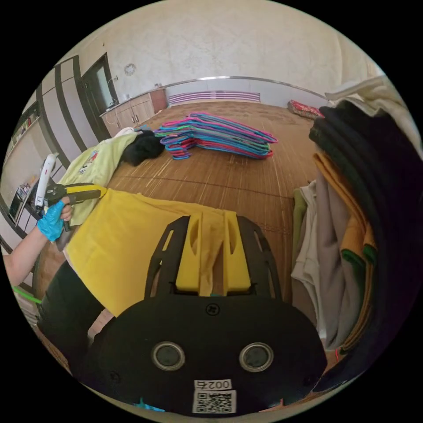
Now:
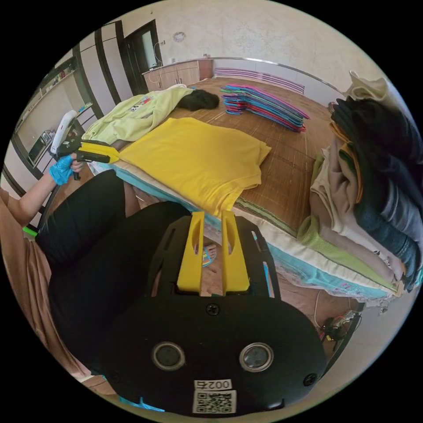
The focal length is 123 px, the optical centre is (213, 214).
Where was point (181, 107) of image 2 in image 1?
[125, 162]
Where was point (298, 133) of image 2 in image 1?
[264, 161]
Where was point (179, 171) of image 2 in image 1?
[119, 289]
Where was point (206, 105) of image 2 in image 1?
[148, 154]
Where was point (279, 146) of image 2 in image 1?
[242, 197]
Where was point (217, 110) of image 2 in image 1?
[162, 157]
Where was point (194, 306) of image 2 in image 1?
on the gripper
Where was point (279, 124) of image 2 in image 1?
[239, 156]
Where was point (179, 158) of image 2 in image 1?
[116, 266]
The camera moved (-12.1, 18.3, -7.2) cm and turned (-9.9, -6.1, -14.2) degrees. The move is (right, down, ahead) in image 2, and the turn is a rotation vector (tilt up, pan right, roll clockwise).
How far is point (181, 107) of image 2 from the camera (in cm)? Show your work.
Same point in image 1: (125, 162)
Lens distortion: too large to triangulate
Estimated depth ≈ 56.9 cm
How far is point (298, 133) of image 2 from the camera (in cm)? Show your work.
Same point in image 1: (264, 161)
Lens distortion: too large to triangulate
Estimated depth ≈ 45.2 cm
